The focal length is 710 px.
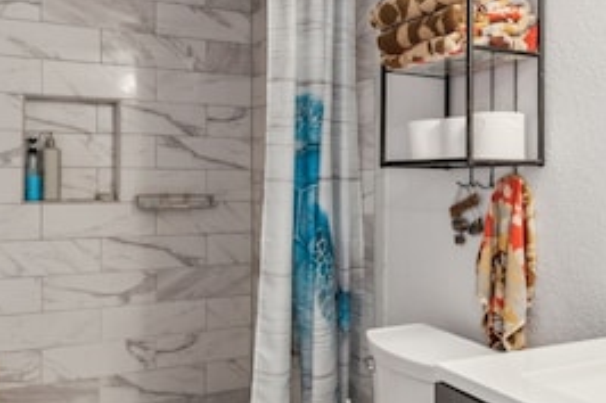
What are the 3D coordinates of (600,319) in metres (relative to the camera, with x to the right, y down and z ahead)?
(0.65, 0.26, 1.47)

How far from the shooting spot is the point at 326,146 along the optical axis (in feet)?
7.88

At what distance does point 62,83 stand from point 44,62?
0.12 metres

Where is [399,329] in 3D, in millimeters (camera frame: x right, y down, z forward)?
(281, 359, 2000)

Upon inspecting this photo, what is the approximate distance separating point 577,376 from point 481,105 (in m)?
0.91

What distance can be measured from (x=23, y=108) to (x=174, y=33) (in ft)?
2.55

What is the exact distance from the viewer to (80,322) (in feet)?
11.7

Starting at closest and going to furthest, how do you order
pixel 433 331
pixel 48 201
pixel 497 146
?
pixel 497 146 → pixel 433 331 → pixel 48 201

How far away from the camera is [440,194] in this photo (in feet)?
6.74

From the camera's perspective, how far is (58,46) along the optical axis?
347cm

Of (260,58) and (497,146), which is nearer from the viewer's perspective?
(497,146)

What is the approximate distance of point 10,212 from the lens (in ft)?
11.3

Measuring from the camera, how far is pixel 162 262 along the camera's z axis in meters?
3.69

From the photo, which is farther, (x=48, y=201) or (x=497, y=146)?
(x=48, y=201)

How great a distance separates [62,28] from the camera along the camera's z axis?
3.48 m

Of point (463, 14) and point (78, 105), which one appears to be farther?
point (78, 105)

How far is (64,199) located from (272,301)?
1.59 metres

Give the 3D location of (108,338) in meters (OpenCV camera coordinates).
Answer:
(-0.90, 0.65, 3.60)

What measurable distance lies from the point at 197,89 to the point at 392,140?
1.66m

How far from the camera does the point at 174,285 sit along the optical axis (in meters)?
3.71

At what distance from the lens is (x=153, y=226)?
12.0ft

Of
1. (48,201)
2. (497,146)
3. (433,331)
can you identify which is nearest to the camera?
(497,146)

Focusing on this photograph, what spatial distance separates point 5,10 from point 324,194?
189 cm
